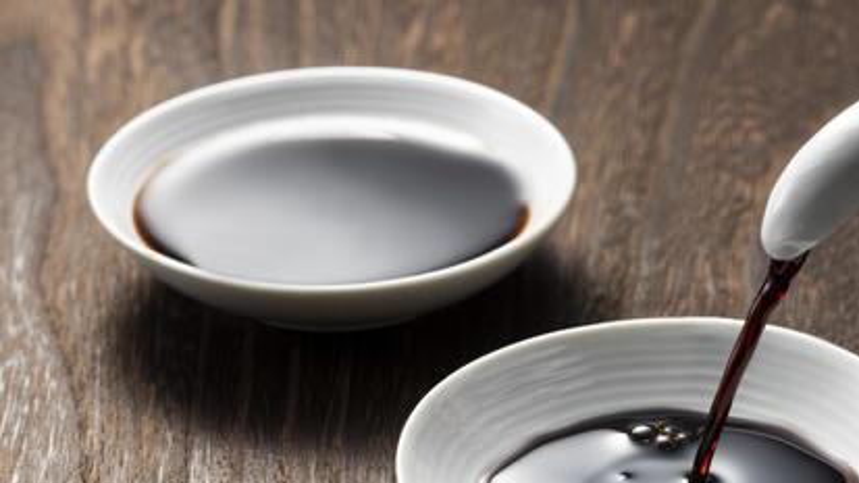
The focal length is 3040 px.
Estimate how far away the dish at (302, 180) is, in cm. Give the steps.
Opposite edges: (86, 189), (575, 189)
Physical size ≈ 9.8 cm
Size in pixels = 575 − 86 = 489 px
Distance from the camera = focal length × physical size ÷ size in pixels = 3040 × 9.8 ÷ 489 = 60.9 cm
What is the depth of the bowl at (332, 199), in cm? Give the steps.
Opposite edges: (86, 189), (575, 189)
Physical size ≈ 9.8 cm
Size in pixels = 575 − 86 = 489 px
Distance from the camera = focal length × physical size ÷ size in pixels = 3040 × 9.8 ÷ 489 = 60.9 cm
